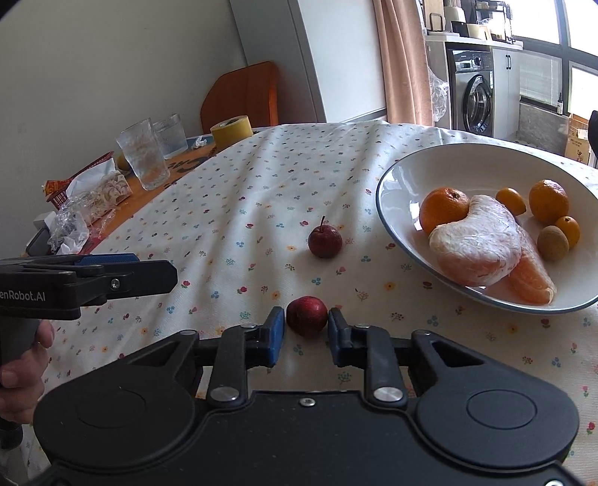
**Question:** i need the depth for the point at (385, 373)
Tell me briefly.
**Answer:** 2.5 inches or so.

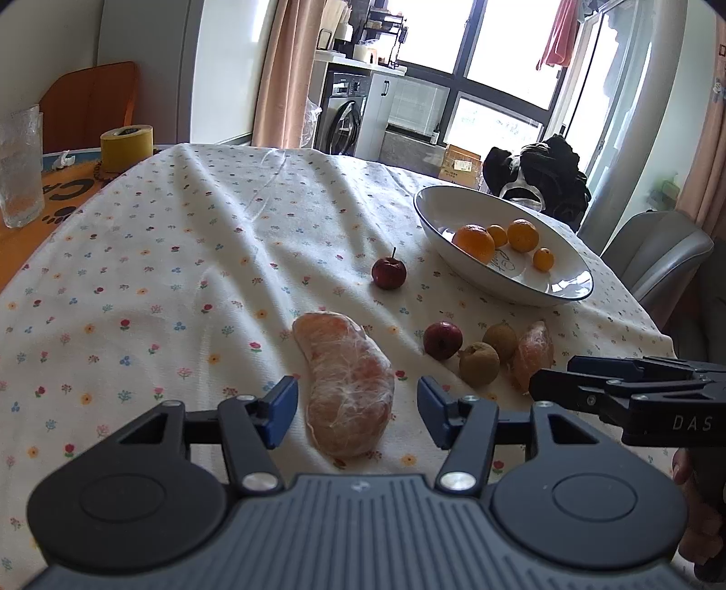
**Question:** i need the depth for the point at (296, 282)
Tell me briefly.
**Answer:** 9.5 inches or so.

